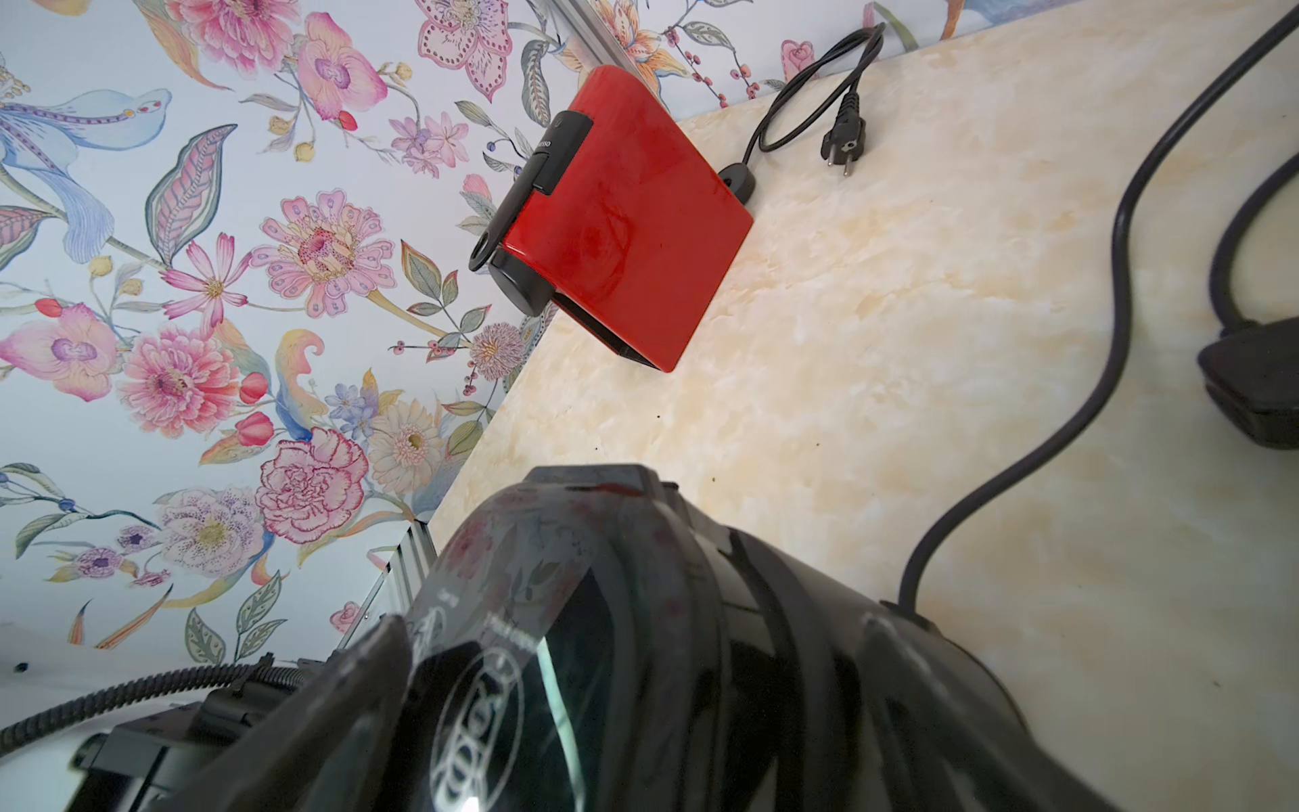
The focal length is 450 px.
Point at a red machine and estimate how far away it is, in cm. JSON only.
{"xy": [620, 224], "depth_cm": 40.5}
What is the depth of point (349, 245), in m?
0.61
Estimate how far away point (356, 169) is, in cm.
59.3
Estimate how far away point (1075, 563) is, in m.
0.21
